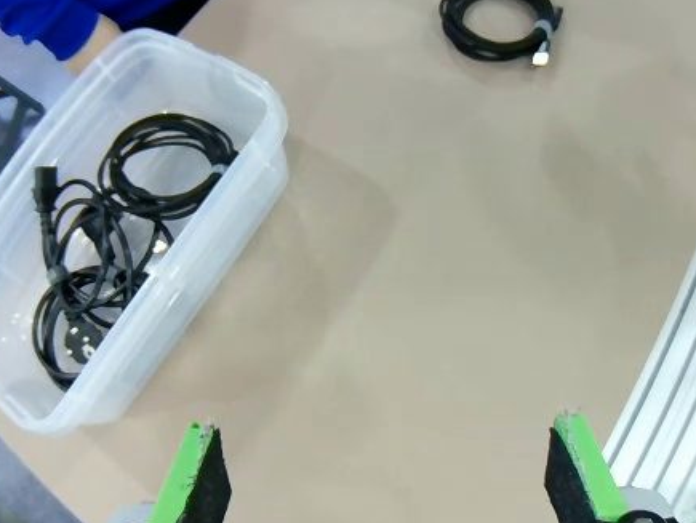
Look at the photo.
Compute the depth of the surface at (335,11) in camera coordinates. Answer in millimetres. Estimated at 608 millimetres.
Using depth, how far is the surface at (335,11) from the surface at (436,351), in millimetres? 389 millimetres
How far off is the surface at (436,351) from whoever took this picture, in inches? It's roughly 18.4 inches from the lens.
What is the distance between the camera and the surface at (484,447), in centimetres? Its depth is about 43.5 centimetres.
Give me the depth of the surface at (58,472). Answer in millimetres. About 486 millimetres.
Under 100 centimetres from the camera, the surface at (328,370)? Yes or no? Yes.
